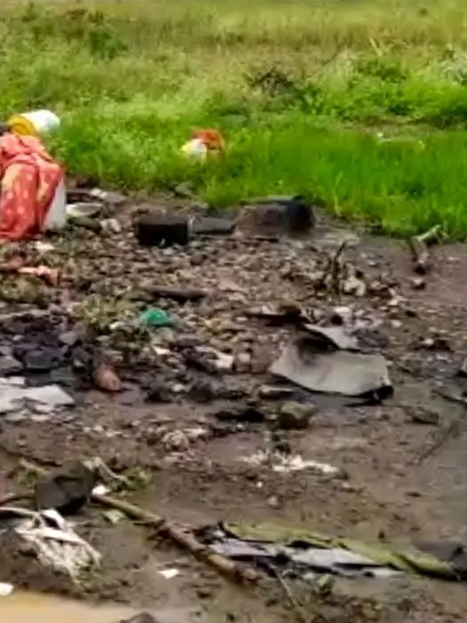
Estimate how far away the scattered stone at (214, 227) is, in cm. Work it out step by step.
Edges: (191, 225), (236, 225)
Physical span ≈ 26.1 cm
Span in pixels = 236 - 191 = 45 px
Focal length ≈ 1410 px
Depth = focal length * physical span / span in pixels = 1410 * 26.1 / 45 = 817.8 cm
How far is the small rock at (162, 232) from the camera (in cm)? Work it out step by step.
Edges: (134, 230), (191, 230)
Physical span ≈ 31.9 cm
Span in pixels = 191 - 134 = 57 px
Depth = focal length * physical span / span in pixels = 1410 * 31.9 / 57 = 789.1 cm
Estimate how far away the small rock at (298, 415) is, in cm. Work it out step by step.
Edges: (276, 414), (315, 414)
Physical span ≈ 14.5 cm
Span in pixels = 315 - 276 = 39 px
Depth = focal length * physical span / span in pixels = 1410 * 14.5 / 39 = 524.2 cm
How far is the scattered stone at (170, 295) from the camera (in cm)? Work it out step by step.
Edges: (142, 291), (206, 296)
Physical span ≈ 31.0 cm
Span in pixels = sqrt((206 - 142)^2 + (296 - 291)^2) = 64 px
Depth = focal length * physical span / span in pixels = 1410 * 31.0 / 64 = 683.0 cm
